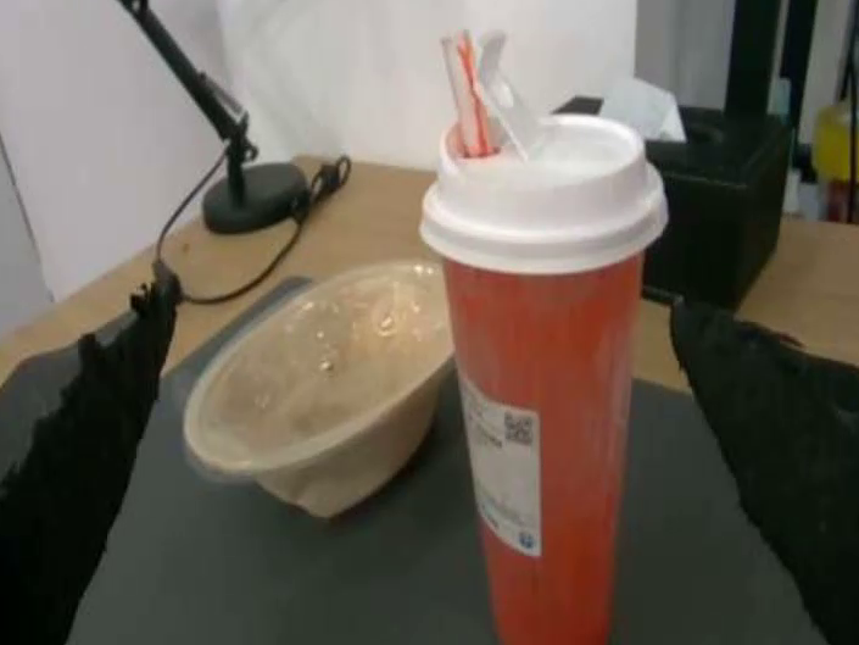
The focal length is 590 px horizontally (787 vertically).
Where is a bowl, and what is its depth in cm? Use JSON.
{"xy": [311, 407], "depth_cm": 41.9}
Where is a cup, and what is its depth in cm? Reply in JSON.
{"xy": [542, 237], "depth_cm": 18.9}
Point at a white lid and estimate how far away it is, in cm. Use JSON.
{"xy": [579, 206], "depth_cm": 19.0}
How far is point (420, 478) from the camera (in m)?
0.391
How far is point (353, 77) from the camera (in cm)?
86.4
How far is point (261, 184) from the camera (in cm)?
80.3
